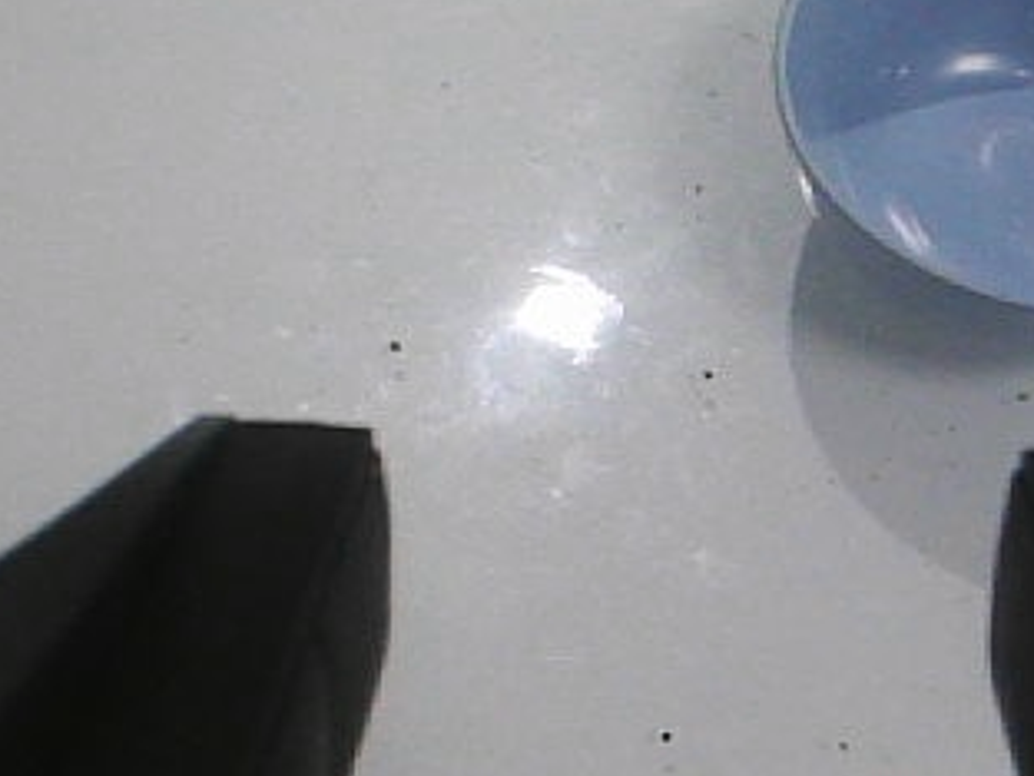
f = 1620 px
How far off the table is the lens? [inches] 14.0 inches
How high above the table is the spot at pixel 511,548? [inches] 0.0 inches
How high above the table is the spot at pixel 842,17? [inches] 1.6 inches
